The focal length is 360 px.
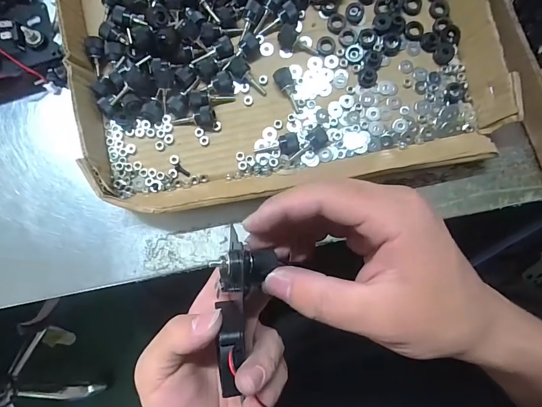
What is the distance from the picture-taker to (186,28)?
27.6cm

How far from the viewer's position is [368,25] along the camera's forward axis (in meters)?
0.29

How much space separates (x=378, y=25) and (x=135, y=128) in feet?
0.71

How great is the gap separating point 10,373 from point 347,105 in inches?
42.97

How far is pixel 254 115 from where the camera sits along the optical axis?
293 millimetres

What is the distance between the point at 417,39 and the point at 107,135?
0.27 meters

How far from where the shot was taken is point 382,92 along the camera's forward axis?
0.961ft

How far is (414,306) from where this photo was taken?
169mm

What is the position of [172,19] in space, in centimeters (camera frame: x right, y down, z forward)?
(-7.9, -14.8, 28.6)

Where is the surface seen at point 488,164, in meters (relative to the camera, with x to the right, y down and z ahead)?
(0.180, -0.032, 0.295)

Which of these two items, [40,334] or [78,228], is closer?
[78,228]

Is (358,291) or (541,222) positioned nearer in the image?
(358,291)

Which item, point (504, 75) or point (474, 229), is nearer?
point (504, 75)

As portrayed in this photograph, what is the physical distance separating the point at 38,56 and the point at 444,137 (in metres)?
0.33

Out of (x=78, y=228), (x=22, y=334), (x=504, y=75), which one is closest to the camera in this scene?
(x=504, y=75)

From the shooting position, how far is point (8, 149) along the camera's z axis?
11.51 inches

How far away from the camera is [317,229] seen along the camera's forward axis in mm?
232

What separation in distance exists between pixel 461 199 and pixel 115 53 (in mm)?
304

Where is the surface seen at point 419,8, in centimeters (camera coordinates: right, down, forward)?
(12.5, -16.3, 29.9)

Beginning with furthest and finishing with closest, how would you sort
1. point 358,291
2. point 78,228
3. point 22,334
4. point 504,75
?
point 22,334 > point 78,228 > point 504,75 > point 358,291

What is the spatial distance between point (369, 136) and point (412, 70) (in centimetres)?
6.7

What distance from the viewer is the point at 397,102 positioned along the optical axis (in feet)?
0.96

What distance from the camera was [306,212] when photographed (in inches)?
6.95
